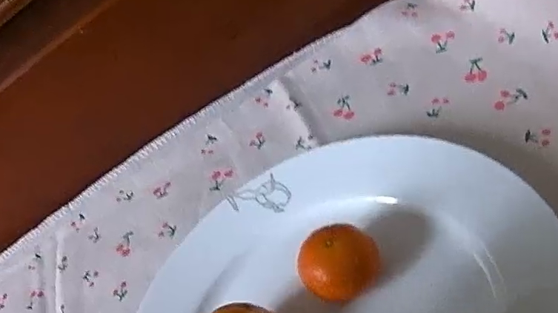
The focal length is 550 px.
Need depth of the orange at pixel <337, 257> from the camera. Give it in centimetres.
21.4 centimetres
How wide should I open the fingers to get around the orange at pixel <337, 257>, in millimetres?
33 millimetres
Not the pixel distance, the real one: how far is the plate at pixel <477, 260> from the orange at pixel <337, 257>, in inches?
2.2 inches
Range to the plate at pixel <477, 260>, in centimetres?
20.5 centimetres
